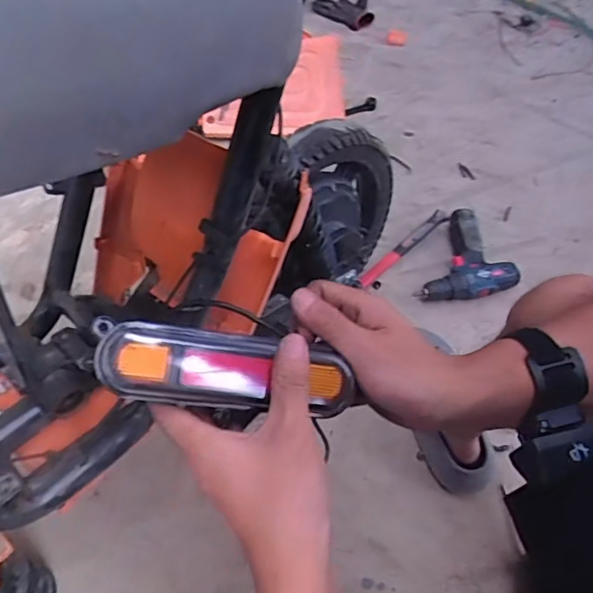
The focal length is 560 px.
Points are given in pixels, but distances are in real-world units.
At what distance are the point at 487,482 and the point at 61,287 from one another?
643 millimetres

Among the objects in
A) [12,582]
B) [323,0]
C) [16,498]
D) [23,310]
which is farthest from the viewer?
[323,0]

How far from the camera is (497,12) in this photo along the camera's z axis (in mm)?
1827

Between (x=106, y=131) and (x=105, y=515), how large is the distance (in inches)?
25.77

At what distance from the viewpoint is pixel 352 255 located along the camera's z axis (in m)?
0.79

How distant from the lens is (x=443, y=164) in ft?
4.35

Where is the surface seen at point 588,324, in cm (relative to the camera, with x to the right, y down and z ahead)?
(20.9, 2.0, 40.5)

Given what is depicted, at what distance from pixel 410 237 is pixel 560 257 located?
0.30 metres

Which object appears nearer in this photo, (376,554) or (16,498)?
(16,498)

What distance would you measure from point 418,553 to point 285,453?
0.57 m

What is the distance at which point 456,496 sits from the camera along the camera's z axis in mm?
820

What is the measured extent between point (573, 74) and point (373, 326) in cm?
152.1

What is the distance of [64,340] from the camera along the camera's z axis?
61.8 cm

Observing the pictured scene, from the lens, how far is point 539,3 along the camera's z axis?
1874mm

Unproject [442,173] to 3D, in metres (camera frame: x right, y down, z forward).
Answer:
(0.339, -0.286, 1.311)

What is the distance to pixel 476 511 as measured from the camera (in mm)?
806

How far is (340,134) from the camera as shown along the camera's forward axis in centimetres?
74.8

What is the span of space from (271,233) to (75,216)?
214 millimetres

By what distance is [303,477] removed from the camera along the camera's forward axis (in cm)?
29.5

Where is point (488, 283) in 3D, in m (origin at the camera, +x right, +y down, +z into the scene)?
(0.350, -0.023, 1.030)

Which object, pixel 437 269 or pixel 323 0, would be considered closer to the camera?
pixel 437 269

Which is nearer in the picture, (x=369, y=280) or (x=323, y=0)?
(x=369, y=280)

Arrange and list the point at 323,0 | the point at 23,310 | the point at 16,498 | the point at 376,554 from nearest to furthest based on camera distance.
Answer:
the point at 16,498 < the point at 376,554 < the point at 23,310 < the point at 323,0
